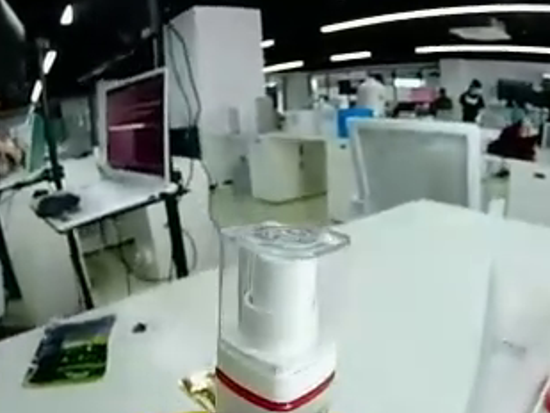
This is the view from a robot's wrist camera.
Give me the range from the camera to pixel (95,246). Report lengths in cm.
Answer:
278.2
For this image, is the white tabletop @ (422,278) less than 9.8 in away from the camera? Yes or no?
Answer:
no
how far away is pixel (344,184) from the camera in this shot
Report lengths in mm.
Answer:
3032
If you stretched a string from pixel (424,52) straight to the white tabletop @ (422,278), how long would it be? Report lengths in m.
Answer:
6.095
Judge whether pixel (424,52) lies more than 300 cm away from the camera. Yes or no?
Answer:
yes
